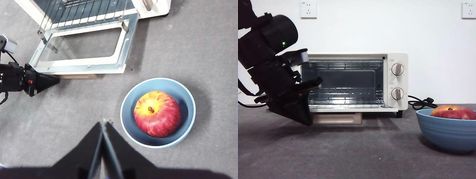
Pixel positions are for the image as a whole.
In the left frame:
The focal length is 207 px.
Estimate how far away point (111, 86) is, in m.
0.470
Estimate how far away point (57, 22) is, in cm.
58.5
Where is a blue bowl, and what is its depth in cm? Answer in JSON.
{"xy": [158, 84], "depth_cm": 37.0}
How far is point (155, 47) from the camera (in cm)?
46.5
